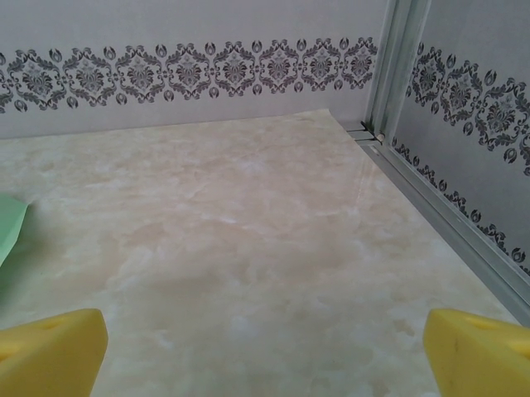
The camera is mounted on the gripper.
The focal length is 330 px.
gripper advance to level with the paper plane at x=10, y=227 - 16.1 cm
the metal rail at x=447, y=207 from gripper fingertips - 32.2 cm
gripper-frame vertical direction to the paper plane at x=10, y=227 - down
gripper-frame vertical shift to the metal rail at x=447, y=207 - down: 8.4 cm
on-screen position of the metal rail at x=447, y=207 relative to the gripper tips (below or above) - above
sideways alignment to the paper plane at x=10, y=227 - left: 20.9 cm
